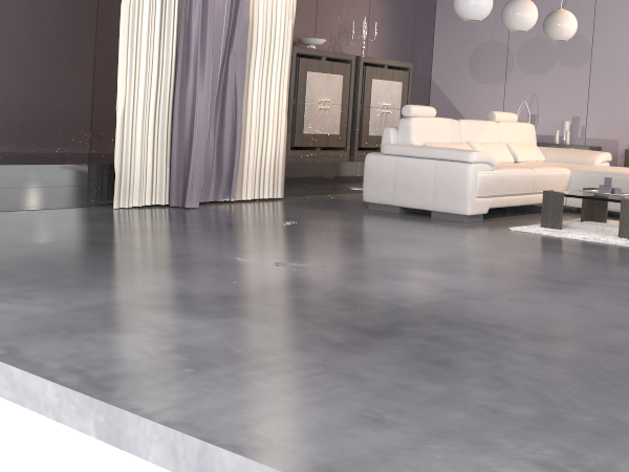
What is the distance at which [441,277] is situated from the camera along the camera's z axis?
4546 mm

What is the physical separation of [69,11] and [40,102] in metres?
0.78

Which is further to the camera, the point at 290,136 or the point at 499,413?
the point at 290,136

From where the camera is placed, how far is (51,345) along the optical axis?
2788 millimetres

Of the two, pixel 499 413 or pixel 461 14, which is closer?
pixel 499 413

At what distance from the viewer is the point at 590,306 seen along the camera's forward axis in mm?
4092

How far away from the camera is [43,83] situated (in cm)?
707

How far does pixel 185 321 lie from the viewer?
10.6 ft

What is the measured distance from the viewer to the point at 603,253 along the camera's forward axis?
5855mm

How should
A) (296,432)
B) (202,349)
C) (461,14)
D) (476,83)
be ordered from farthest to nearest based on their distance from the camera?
1. (476,83)
2. (461,14)
3. (202,349)
4. (296,432)

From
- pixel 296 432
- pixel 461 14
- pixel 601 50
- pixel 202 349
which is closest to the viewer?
pixel 296 432

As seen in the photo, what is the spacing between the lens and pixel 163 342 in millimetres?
2933

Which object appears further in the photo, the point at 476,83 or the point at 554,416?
the point at 476,83

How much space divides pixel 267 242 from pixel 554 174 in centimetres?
363

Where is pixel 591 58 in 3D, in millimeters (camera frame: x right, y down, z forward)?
(3097, -1999, 10605)

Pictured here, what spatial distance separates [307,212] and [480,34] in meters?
5.36

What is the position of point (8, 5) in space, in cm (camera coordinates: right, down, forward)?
(-230, -173, 671)

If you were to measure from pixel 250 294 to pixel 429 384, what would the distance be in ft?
4.03

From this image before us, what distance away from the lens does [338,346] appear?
3.06 meters

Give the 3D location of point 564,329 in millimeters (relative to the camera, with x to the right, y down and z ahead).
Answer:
(920, 341, 3596)

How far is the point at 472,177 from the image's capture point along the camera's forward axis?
273 inches

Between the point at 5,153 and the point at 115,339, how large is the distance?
14.2 feet

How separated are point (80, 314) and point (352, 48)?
7.64m
